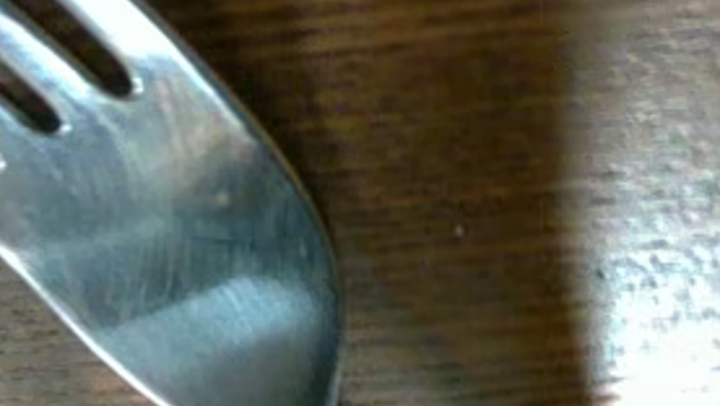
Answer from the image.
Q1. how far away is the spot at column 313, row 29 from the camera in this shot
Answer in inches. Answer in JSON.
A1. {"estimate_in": 3}

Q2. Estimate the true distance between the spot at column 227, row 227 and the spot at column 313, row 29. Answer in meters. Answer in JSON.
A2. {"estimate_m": 0.02}

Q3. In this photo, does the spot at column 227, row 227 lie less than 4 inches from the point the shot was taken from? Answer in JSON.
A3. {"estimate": true}

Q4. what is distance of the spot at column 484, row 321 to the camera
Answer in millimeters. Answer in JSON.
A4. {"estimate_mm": 79}

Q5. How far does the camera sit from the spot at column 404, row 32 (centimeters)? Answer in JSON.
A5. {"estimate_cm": 7}

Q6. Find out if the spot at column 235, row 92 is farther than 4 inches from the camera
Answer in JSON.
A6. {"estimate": false}

